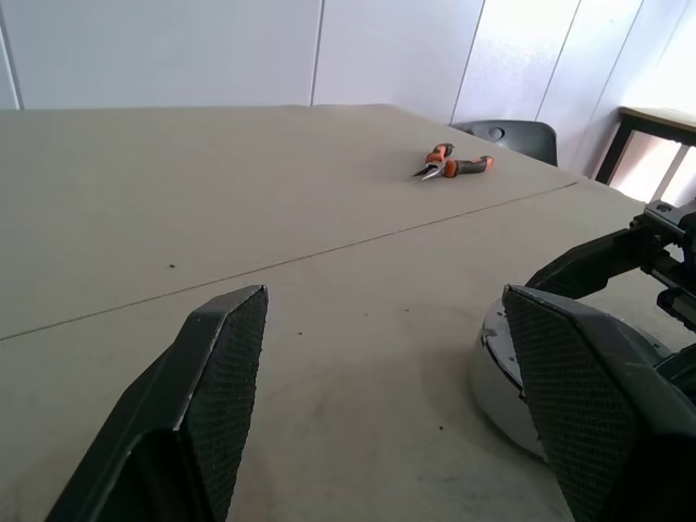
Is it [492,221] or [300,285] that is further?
[492,221]

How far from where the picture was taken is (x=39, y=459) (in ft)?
0.469

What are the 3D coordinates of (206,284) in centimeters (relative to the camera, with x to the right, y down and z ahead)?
(-8.0, 1.3, 24.3)

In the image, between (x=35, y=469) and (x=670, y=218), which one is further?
(x=670, y=218)

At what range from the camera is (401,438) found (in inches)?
6.84

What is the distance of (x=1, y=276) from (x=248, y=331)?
0.674 ft

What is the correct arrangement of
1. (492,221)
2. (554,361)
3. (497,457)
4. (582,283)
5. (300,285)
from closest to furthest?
1. (554,361)
2. (497,457)
3. (582,283)
4. (300,285)
5. (492,221)

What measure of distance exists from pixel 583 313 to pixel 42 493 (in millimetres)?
164

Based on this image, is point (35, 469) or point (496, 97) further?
point (496, 97)

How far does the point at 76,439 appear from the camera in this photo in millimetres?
151

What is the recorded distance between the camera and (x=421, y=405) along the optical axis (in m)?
0.192

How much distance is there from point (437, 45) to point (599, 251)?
0.723 meters

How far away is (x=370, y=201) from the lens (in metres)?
0.391

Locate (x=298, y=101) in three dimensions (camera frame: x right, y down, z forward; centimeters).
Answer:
(-7.9, -25.7, 68.4)

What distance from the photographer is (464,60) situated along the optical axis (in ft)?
2.826

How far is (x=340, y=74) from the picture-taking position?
70.7cm

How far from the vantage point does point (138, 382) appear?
65 mm

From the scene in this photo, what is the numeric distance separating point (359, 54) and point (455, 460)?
2.266 ft

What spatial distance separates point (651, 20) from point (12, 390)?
1560mm

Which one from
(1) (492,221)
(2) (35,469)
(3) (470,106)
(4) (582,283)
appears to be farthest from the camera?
(3) (470,106)

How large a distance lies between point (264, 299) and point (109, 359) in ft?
0.393

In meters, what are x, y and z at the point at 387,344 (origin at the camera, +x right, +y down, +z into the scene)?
(0.021, 0.043, 0.224)

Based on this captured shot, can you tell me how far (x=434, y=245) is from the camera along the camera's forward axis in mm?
335
